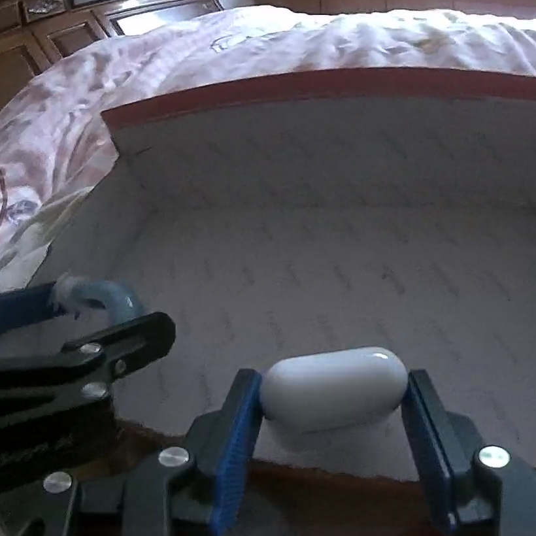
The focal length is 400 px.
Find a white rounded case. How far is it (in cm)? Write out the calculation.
Position in the image: (333, 387)
Endpoints: (329, 352), (340, 429)
Size in pixels = √((340 - 329)² + (429 - 352)²) = 78 px
Real size ≈ 2.2 cm
Depth = focal length × real size / size in pixels = 400 × 2.2 / 78 = 11.3 cm
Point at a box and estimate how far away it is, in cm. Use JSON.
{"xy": [338, 91], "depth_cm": 18.5}
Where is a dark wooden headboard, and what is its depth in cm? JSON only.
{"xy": [51, 6], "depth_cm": 78.7}
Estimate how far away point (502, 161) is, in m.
0.194
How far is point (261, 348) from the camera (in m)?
0.187
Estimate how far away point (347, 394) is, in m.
0.104
